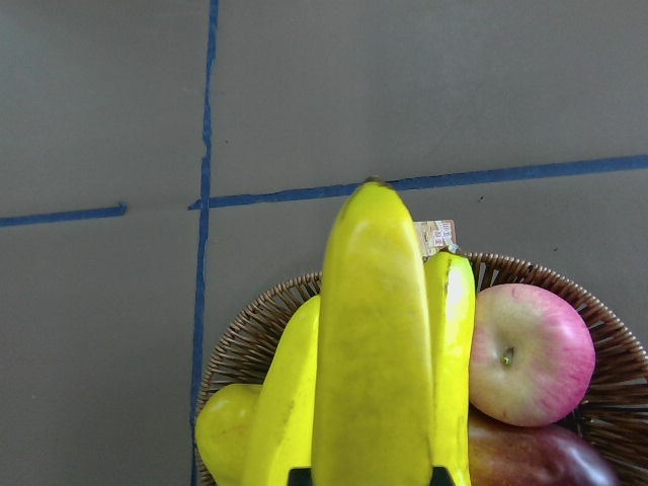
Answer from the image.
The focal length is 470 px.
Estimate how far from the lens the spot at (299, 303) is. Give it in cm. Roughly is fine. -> Around 36 centimeters.
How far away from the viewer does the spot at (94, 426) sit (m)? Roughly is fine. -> Around 0.43 meters.
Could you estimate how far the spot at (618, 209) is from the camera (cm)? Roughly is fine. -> Around 34 centimeters.
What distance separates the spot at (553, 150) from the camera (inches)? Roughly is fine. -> Around 14 inches.
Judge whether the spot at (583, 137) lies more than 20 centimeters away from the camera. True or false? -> True.
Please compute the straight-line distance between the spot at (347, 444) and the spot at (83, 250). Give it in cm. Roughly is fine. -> Around 44 centimeters.
